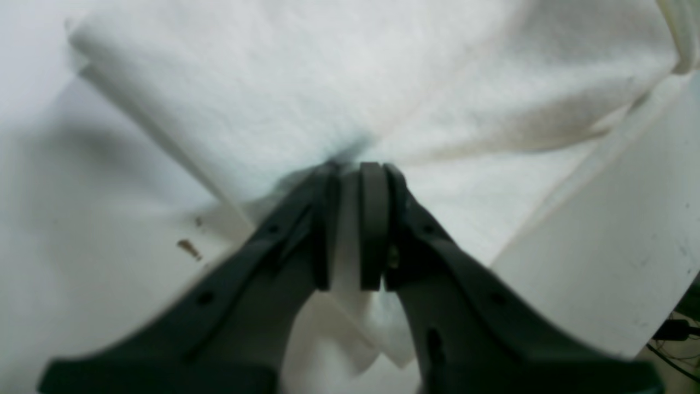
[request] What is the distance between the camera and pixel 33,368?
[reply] Its depth is about 0.120 m.
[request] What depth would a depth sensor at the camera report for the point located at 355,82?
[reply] Close to 0.114 m.
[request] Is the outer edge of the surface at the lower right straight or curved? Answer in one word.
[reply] Straight
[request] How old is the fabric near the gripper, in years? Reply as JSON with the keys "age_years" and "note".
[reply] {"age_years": null, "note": "The fabric's age can't be told from a photo."}
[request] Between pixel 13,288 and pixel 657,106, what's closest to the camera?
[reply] Pixel 13,288.
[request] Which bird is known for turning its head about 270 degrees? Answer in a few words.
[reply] The owl
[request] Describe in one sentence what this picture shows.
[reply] A black two-fingered gripper is over a piece of white fabric lying on a white surface with a few small brown marks.
